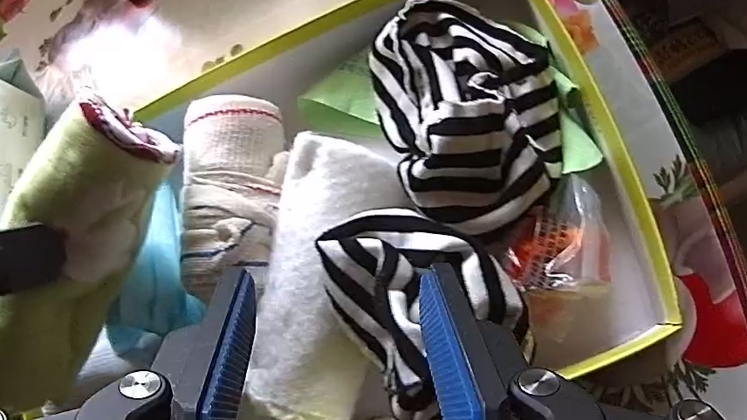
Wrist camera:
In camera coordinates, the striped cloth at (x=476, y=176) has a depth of 16 centimeters.
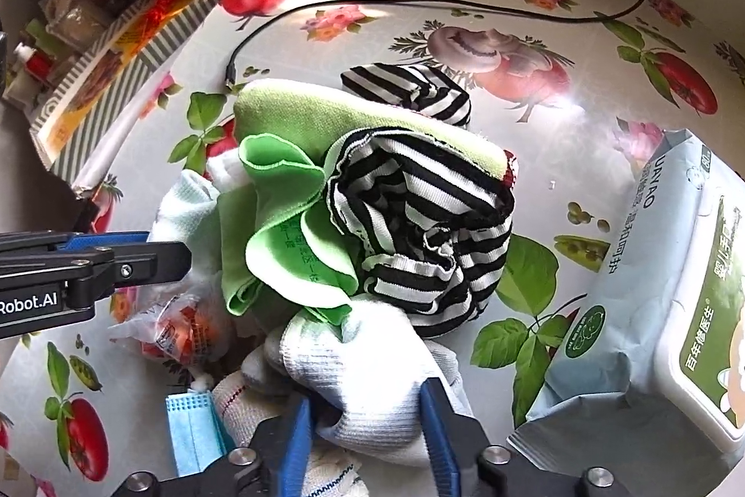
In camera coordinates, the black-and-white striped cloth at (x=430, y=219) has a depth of 12 centimeters.
